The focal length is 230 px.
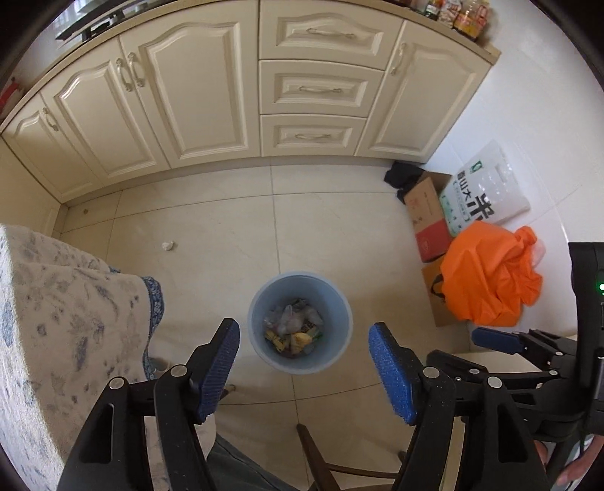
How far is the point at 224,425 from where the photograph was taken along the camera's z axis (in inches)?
24.83

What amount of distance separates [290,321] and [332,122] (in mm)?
719

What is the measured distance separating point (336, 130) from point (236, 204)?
0.496 m

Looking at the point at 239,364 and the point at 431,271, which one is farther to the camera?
the point at 431,271

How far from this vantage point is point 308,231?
896 mm

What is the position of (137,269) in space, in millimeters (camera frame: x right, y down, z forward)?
(-651, 21, 773)

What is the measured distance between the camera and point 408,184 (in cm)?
97.2

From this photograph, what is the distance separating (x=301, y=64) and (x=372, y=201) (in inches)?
25.41

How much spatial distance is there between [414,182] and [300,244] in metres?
0.624

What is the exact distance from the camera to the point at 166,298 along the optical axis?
0.753m

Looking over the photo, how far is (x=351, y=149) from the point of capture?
914 mm

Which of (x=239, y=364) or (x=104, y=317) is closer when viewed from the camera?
(x=104, y=317)

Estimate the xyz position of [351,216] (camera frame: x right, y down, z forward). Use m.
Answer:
(0.203, -0.195, 0.939)

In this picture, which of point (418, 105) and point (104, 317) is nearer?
point (104, 317)

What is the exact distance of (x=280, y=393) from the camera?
69.2 centimetres

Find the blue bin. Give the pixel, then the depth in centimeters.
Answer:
(342,321), 57.9 centimeters

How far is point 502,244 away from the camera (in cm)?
47.3

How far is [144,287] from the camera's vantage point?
0.281 meters
